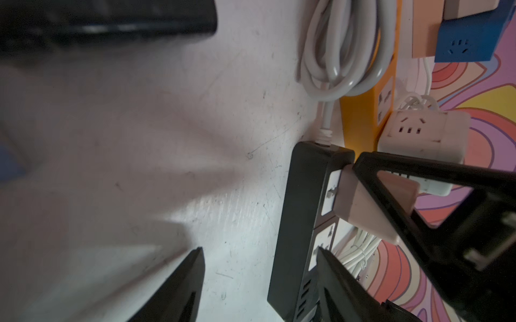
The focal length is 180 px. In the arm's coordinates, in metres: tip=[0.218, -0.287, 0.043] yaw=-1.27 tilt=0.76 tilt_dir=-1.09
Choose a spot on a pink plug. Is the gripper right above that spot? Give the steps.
Pink plug: at (359, 206)
Spot straight below the gripper: (226, 228)
Error right in the image: about 0.085 m
Error up in the image: about 0.002 m
Image right, in the arm's axes = (cos(yaw), sin(yaw)) = (cos(-1.27), sin(-1.27)) = (0.296, -0.955)
Image up, in the arm's axes = (-sin(yaw), cos(yaw)) = (0.955, 0.296)
Move = error right * image right + error up * image up = 0.085 * (0.296, -0.955) + 0.002 * (0.955, 0.296) = (0.027, -0.081) m
New position = tip + move = (0.218, -0.287) + (0.027, -0.081) = (0.245, -0.368) m
Distance to move = sqrt(0.027^2 + (-0.081)^2) = 0.085 m
Lined up (within 0.02 m)? 0.085 >= 0.02, so no
